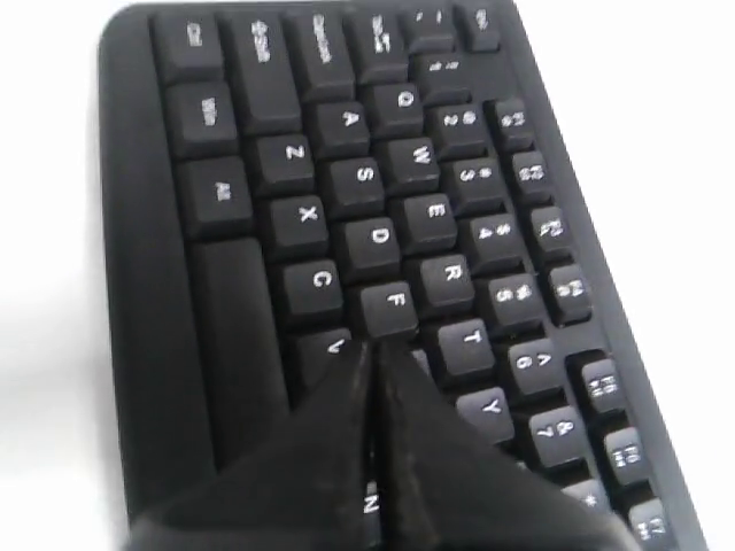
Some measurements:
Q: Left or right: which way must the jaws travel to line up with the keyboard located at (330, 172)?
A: left
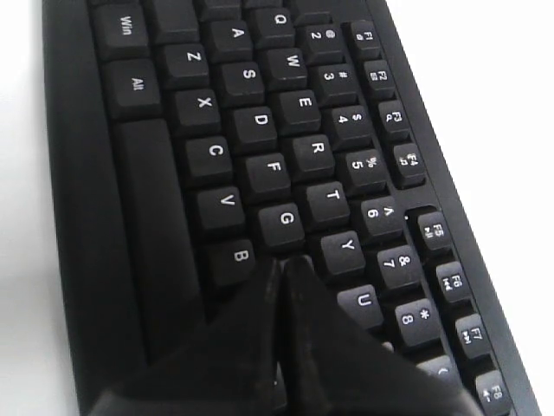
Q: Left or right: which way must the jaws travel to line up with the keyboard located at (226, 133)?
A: left
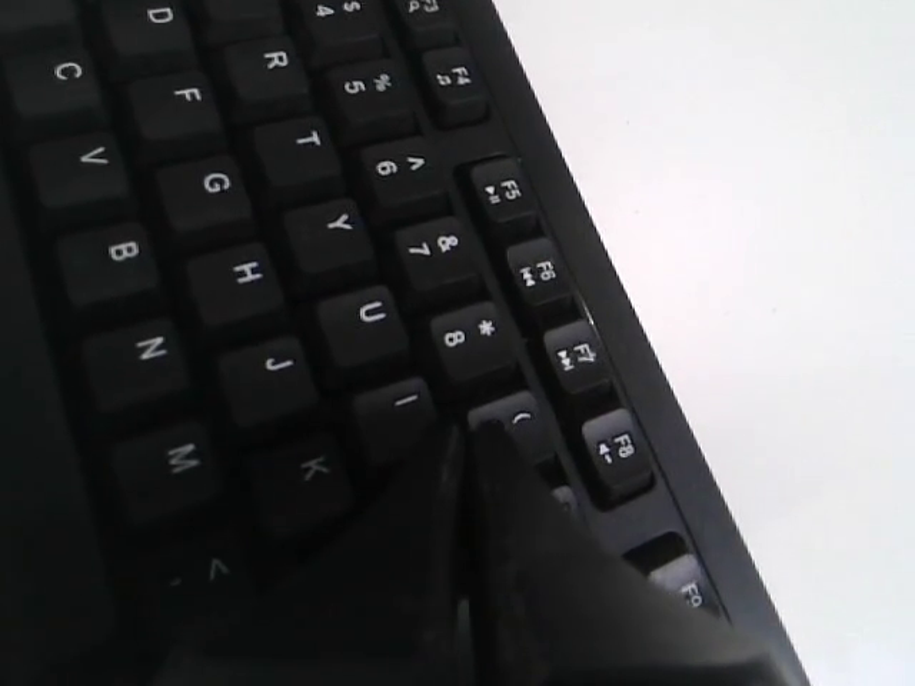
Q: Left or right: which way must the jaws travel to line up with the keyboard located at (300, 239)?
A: left
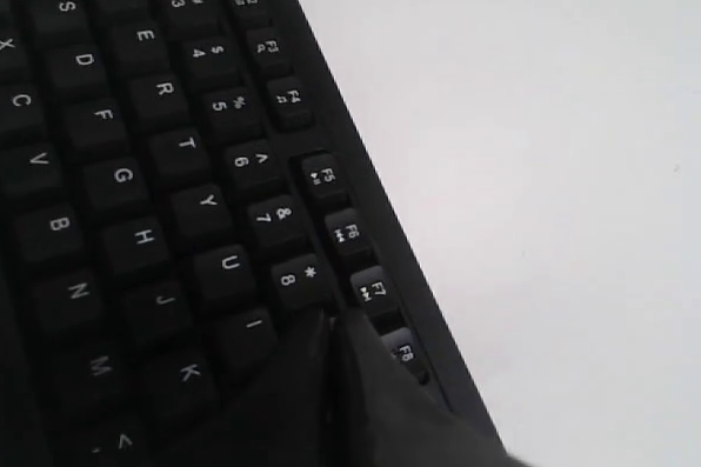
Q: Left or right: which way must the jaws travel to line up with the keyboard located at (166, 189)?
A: left
